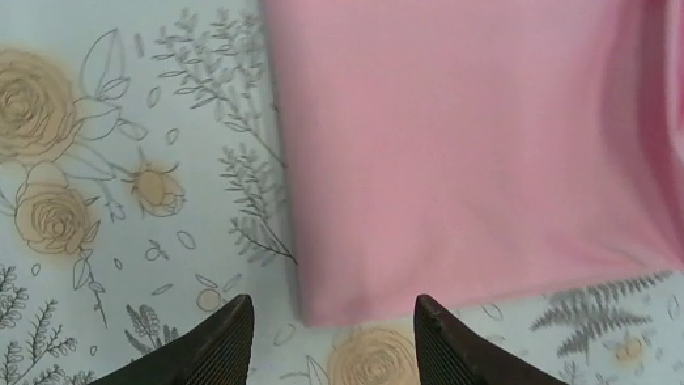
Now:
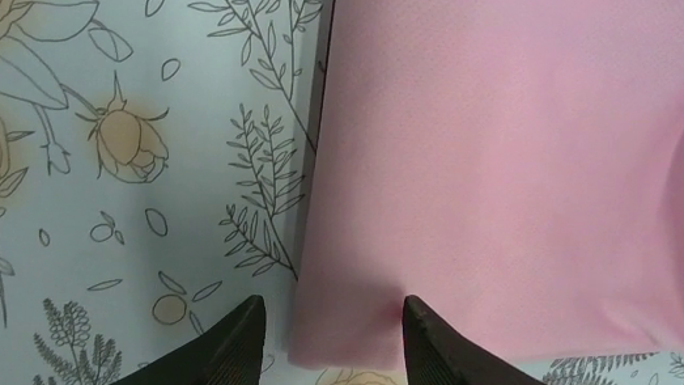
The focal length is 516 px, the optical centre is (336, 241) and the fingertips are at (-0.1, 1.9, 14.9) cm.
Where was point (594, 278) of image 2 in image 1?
[556, 216]
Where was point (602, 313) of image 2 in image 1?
[578, 246]
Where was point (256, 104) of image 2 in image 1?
[235, 144]
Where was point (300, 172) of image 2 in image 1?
[278, 184]
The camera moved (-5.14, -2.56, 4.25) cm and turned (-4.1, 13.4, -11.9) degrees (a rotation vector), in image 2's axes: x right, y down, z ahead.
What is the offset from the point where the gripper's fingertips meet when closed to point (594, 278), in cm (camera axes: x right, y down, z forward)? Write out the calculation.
Same point in image 1: (556, 216)
Lens distortion: small
Without the rotation = (556, 216) rotated by (4.1, -13.4, 11.9) degrees = (429, 213)
Shift in x = 429 - 594 = -165 px
Pixels from centre = 429 - 336 = 93 px
Depth = (focal length × move right - pixels from centre × move ahead) / shift = (516 × (-5.14) - 93 × 4.25) / (-165) = (-2652.24 - 395.25) / (-165) = -3047.49 / (-165) = 18.5 cm
Right of the camera = (x - centre x) × depth / focal length = (594 - 336) × 18.5 / 516 = 9.2 cm
Down from the camera = (y - centre y) × depth / focal length = (278 - 241) × 18.5 / 516 = 1.3 cm
Offset = (right, down, depth) - fingertips = (9.2, 1.3, 18.5) - (-0.1, 1.9, 14.9) = (9.3, -0.6, 3.6) cm
Between the fingers? no
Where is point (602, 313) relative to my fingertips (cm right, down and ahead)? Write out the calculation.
Same point in image 1: (578, 246)
Lens distortion: small
Without the rotation = (578, 246) rotated by (4.1, -13.4, 11.9) degrees = (442, 244)
Shift in x = 442 - 602 = -160 px
Pixels from centre = 442 - 336 = 106 px
Depth = (focal length × move right - pixels from centre × move ahead) / shift = (516 × (-5.14) - 106 × 4.25) / (-160) = (-2652.24 - 450.5) / (-160) = -3102.74 / (-160) = 19.4 cm
Right of the camera = (x - centre x) × depth / focal length = (602 - 336) × 19.4 / 516 = 10.0 cm
Down from the camera = (y - centre y) × depth / focal length = (313 - 241) × 19.4 / 516 = 2.7 cm
Offset = (right, down, depth) - fingertips = (10.0, 2.7, 19.4) - (-0.1, 1.9, 14.9) = (10.1, 0.8, 4.5) cm
Between the fingers? no
